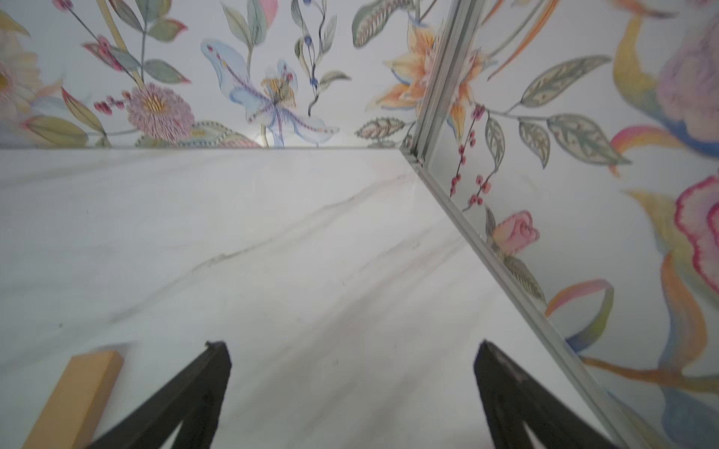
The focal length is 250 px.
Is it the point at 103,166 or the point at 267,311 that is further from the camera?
the point at 103,166

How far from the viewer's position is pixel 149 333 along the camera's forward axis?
0.645 ft

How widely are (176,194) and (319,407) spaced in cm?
28.4

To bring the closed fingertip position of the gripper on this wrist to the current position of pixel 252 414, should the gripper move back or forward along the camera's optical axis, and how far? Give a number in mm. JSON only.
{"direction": "forward", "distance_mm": 74}

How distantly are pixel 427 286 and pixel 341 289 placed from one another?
0.297ft

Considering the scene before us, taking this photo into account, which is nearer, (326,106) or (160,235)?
(160,235)

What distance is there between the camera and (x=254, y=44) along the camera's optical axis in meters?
0.39

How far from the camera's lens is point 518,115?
1.082 ft

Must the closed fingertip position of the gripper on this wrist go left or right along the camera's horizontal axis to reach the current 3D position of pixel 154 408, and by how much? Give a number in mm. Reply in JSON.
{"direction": "left", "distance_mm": 49}

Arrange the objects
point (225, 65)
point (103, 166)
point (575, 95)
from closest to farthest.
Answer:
point (575, 95)
point (103, 166)
point (225, 65)

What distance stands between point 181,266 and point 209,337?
0.261ft

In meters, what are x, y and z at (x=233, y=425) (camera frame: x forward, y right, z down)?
(0.163, -0.076, 0.129)

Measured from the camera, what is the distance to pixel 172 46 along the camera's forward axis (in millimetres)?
364

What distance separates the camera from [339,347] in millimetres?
207

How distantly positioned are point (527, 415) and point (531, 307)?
28.2 centimetres

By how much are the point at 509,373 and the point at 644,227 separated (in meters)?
0.26

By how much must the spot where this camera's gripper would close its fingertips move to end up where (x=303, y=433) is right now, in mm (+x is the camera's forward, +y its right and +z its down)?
(71, -30, 85)

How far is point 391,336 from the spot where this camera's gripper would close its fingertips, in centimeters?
13.9

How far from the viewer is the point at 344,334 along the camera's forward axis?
21.5cm

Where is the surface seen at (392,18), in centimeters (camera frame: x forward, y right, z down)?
(39.7, 6.5, -28.8)

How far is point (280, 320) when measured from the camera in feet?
0.71

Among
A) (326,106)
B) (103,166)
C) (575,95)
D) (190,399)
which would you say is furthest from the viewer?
(326,106)

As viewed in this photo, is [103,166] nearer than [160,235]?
No

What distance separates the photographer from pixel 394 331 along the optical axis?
0.22 meters

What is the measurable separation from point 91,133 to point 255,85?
0.26m

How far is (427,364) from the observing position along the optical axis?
206 mm

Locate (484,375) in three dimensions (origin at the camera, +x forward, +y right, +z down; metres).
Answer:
(0.089, 0.047, 0.054)
